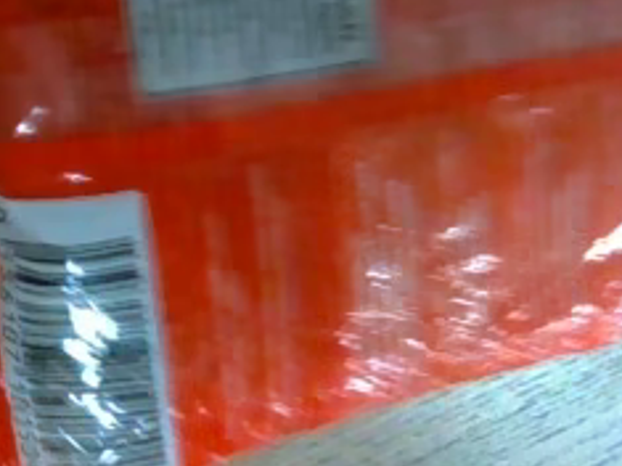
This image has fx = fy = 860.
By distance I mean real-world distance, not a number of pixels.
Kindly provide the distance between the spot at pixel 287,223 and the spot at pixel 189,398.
Somewhere around 2.7 centimeters.
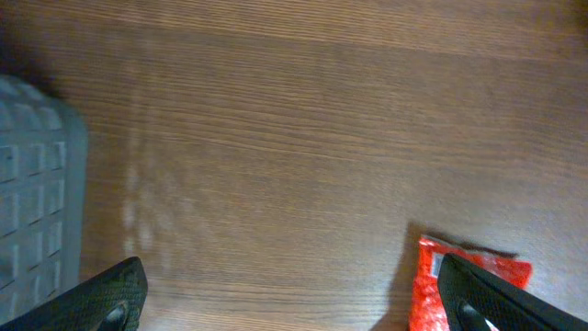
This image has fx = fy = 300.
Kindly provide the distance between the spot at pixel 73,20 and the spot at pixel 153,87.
Somewhere around 9.2 centimeters.
